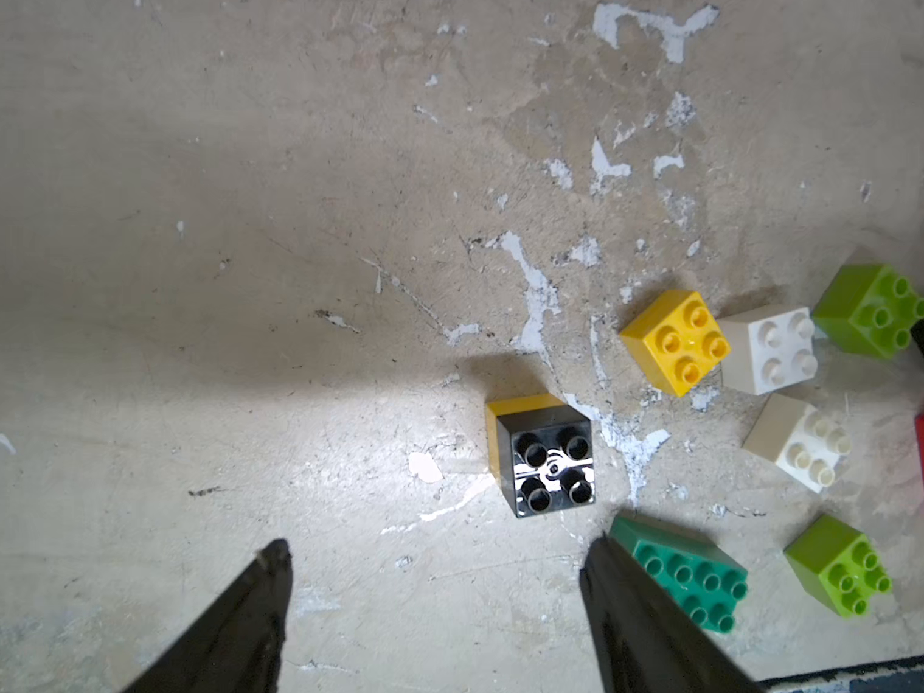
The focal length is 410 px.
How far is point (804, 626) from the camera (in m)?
0.23
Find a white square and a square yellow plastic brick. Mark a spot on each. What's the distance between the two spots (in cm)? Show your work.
White square: pixel (795, 438), depth ≈ 19.4 cm
Square yellow plastic brick: pixel (673, 339), depth ≈ 17.7 cm
Offset in the image plane ≈ 8.1 cm
Depth offset = 19.4 - 17.7 = 1.7 cm
Distance = sqrt(offset in the image plane^2 + depth offset^2) = sqrt(8.1^2 + 1.7^2) = 8.3 cm
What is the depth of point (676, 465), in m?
0.21
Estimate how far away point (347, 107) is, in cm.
16.5
